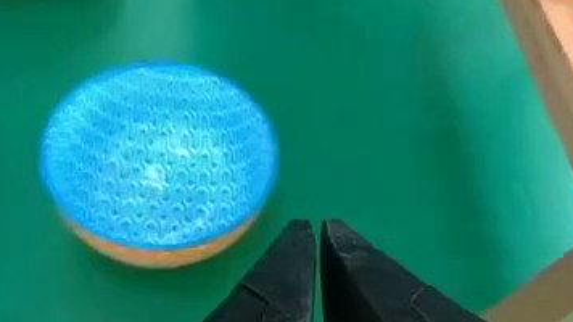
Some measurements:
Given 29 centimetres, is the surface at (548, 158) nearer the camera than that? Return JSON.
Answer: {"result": false}
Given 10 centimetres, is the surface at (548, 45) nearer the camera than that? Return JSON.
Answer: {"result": false}
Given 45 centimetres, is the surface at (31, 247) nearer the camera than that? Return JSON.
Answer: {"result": true}
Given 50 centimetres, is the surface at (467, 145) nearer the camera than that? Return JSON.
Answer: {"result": true}
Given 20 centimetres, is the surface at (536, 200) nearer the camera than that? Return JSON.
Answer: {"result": false}
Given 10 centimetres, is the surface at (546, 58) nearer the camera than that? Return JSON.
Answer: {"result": false}
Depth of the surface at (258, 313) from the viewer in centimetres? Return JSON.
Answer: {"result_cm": 6.7}
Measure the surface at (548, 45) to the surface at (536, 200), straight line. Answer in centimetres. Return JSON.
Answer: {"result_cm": 19.7}
